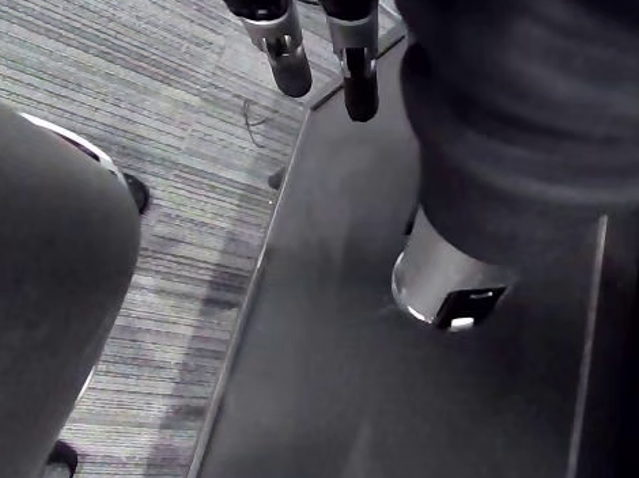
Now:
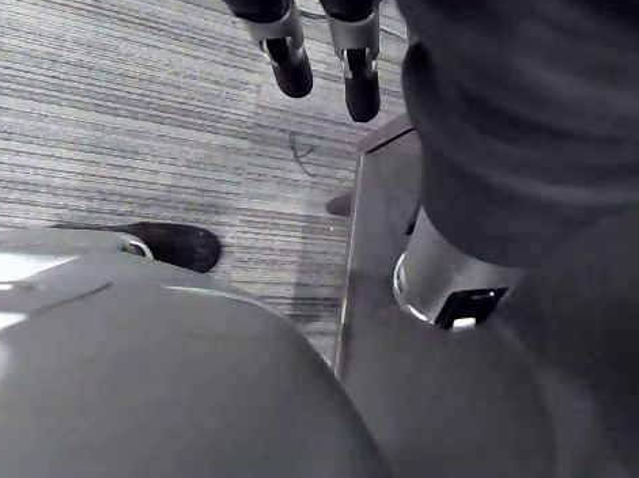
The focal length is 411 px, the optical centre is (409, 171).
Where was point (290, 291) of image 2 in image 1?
[214, 256]
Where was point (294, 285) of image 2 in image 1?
[219, 252]
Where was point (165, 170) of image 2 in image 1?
[106, 109]
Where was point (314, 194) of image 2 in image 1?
[258, 165]
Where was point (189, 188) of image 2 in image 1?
[128, 132]
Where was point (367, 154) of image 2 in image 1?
[313, 111]
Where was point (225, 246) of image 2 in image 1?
[153, 198]
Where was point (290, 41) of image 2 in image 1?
on the gripper
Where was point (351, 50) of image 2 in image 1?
on the gripper
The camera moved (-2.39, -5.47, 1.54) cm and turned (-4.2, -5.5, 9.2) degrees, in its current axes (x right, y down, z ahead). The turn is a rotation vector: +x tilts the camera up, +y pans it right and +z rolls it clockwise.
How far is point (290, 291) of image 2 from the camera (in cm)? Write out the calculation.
In image 1: (214, 256)
Lens distortion: small
With the camera's turn undone = (214, 256) rotated by (4.2, 5.5, -9.2) degrees = (275, 248)
Disparity in y = 248 − 291 = -43 px
Pixels from centre = 248 − 171 = 77 px
Depth = (focal length × move down − pixels from centre × move ahead) ÷ disparity = (411 × (-5.47) − 77 × 1.54) ÷ (-43) = (-2248.17 − 118.58) ÷ (-43) = -2366.75 ÷ (-43) = 55.0 cm
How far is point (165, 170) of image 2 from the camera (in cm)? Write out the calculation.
In image 1: (106, 109)
Lens distortion: small
With the camera's turn undone = (106, 109) rotated by (4.2, 5.5, -9.2) degrees = (153, 127)
Disparity in y = 127 − 170 = -43 px
Pixels from centre = 127 − 171 = -44 px
Depth = (focal length × move down − pixels from centre × move ahead) ÷ disparity = (411 × (-5.47) − (-44) × 1.54) ÷ (-43) = (-2248.17 − (-67.76)) ÷ (-43) = -2180.41 ÷ (-43) = 50.7 cm
